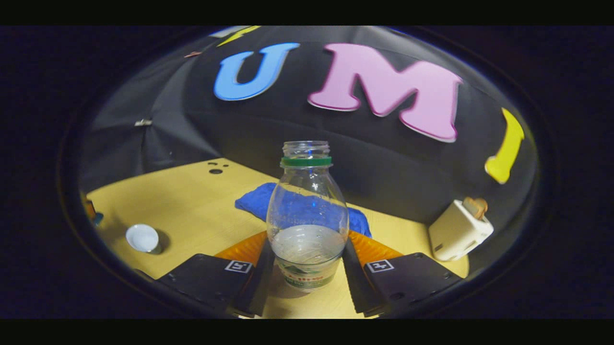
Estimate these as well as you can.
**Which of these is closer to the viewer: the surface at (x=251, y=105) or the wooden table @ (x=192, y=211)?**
wooden table @ (x=192, y=211)

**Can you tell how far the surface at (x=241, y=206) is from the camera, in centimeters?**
34.9

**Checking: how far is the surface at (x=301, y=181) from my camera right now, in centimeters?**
9.9

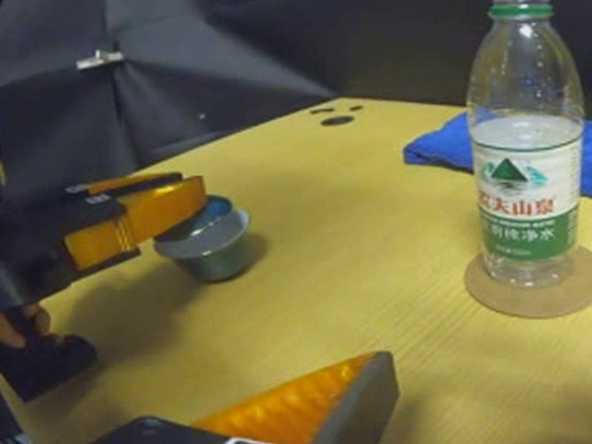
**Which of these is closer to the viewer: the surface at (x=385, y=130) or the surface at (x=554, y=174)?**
surface at (x=554, y=174)

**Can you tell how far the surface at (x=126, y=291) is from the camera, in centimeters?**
42.8

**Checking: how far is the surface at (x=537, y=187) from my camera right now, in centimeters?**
21.7

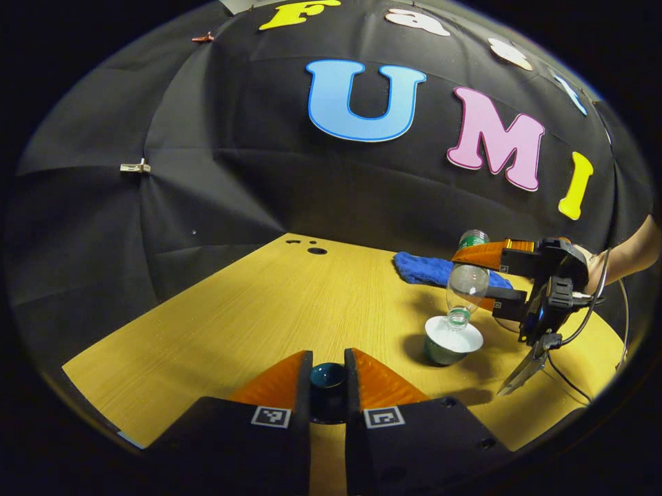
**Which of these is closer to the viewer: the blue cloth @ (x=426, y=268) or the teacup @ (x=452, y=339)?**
teacup

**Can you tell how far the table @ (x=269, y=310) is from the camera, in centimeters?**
29.2

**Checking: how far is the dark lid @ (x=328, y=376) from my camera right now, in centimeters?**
10.6

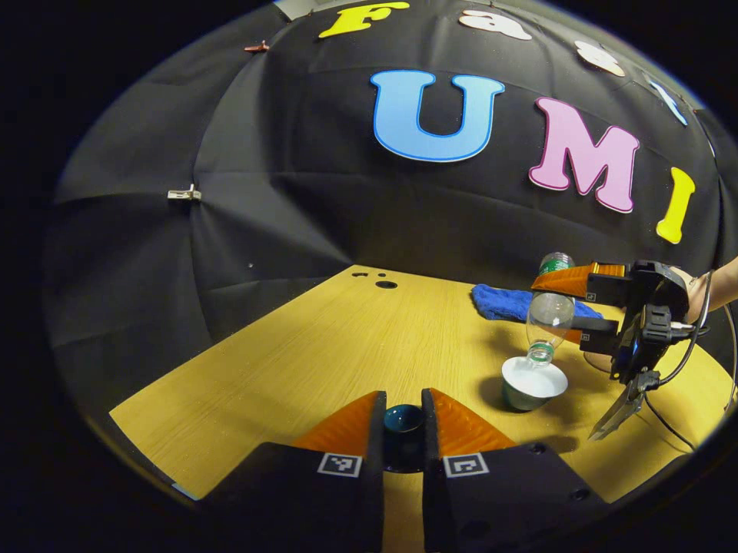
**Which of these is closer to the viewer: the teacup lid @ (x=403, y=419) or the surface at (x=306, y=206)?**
teacup lid @ (x=403, y=419)

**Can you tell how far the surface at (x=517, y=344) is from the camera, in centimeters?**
33.9

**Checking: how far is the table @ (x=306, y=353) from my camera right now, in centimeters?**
29.6

